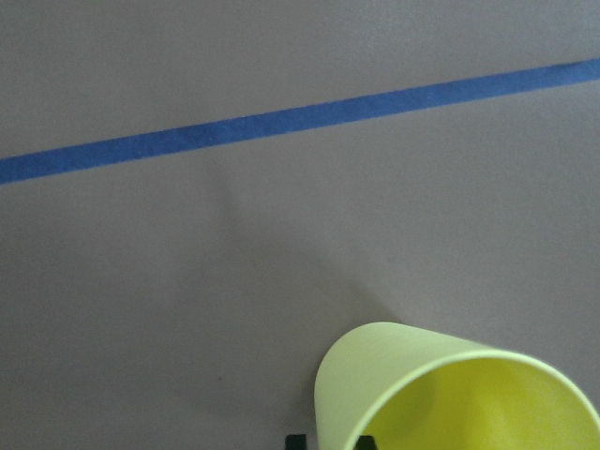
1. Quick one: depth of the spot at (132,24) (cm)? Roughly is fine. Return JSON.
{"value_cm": 17}
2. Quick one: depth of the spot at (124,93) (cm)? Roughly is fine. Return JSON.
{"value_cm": 17}
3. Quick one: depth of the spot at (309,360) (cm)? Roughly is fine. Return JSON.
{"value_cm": 18}
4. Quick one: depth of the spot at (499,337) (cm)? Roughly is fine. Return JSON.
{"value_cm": 19}
